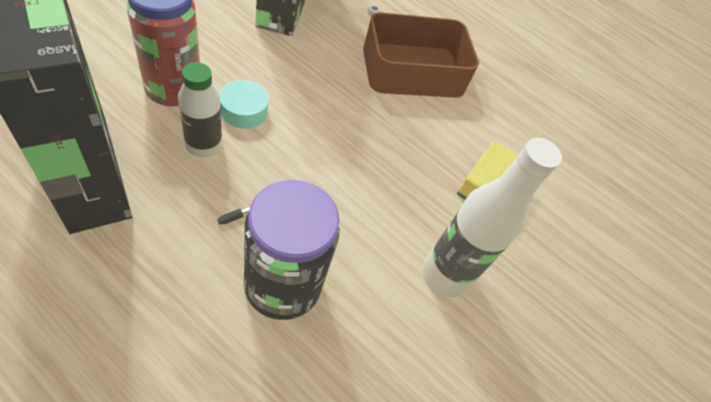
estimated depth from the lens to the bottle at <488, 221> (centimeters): 45
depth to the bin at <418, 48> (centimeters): 81
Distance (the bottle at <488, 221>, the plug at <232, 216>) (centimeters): 28
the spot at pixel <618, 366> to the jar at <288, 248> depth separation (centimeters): 16
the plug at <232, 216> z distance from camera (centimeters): 56
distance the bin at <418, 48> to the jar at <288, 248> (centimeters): 52
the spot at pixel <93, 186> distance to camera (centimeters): 48
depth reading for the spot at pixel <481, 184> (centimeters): 62
